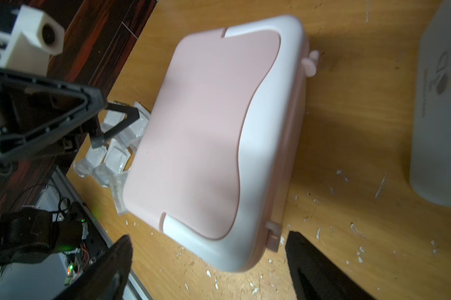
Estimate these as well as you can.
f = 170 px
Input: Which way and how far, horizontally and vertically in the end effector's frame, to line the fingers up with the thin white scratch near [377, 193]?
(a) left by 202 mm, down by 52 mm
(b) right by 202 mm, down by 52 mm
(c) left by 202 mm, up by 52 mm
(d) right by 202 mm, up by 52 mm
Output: b
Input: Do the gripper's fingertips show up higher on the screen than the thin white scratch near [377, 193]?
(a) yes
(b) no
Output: b
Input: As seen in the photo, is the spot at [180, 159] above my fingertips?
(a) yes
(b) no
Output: a
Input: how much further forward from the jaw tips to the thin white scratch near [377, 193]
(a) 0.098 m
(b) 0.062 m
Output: a
